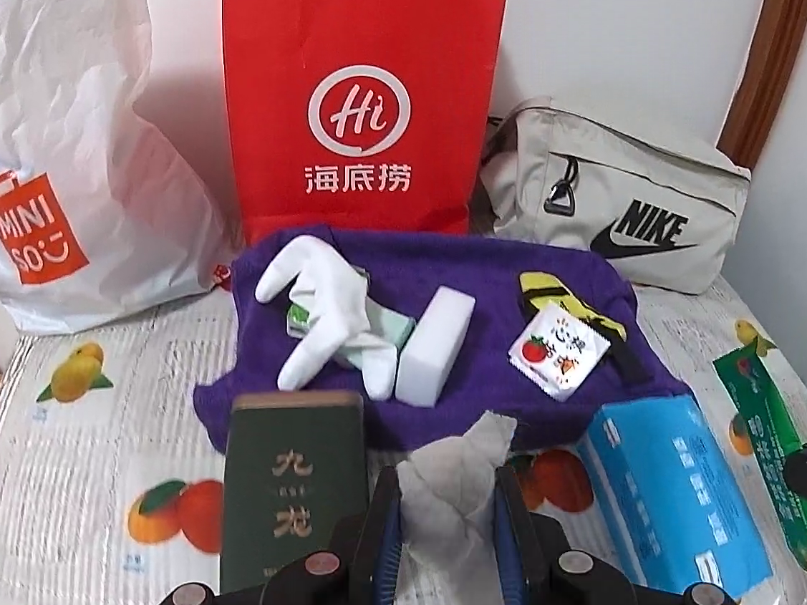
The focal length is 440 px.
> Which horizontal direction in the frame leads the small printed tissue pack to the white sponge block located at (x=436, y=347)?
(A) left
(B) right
A
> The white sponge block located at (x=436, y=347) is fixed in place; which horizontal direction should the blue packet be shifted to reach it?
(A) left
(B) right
A
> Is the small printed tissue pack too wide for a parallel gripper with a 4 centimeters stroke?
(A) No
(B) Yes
B
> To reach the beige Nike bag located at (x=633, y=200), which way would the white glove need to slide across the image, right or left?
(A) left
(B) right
B
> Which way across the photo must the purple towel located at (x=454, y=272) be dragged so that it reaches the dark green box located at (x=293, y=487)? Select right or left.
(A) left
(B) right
A
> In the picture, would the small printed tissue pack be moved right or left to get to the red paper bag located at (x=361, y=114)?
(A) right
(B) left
B
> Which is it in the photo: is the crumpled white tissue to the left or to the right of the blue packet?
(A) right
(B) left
B
